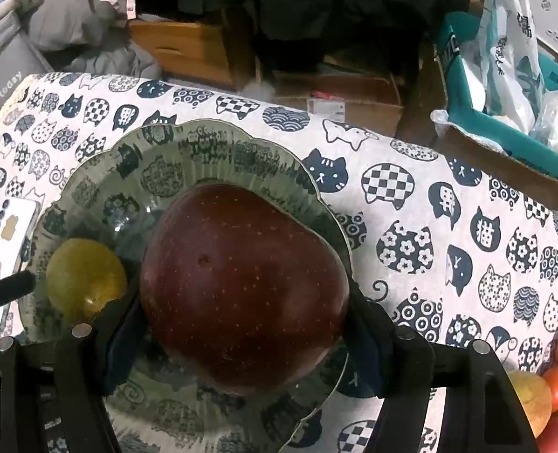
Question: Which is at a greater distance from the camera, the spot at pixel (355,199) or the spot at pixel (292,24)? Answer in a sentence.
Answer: My answer is the spot at pixel (292,24).

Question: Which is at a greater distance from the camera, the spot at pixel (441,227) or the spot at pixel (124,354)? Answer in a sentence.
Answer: My answer is the spot at pixel (441,227).

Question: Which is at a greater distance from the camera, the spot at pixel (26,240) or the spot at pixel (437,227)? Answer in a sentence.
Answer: My answer is the spot at pixel (26,240).

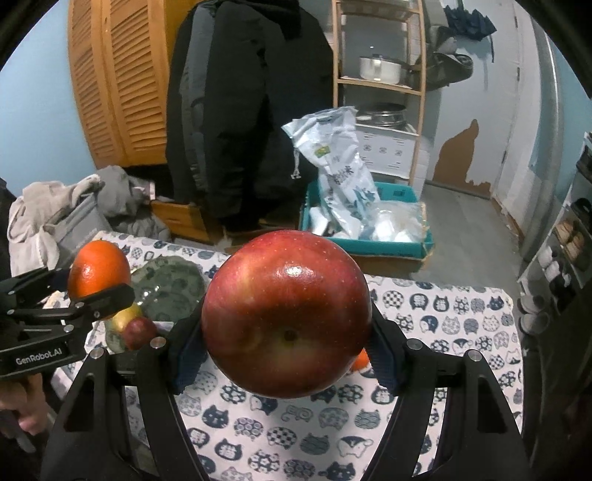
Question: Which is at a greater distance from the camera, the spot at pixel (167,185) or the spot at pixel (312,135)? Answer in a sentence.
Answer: My answer is the spot at pixel (167,185).

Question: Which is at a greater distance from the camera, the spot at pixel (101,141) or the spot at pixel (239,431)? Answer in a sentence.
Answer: My answer is the spot at pixel (101,141).

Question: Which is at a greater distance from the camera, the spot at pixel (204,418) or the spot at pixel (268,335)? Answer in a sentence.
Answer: My answer is the spot at pixel (204,418).

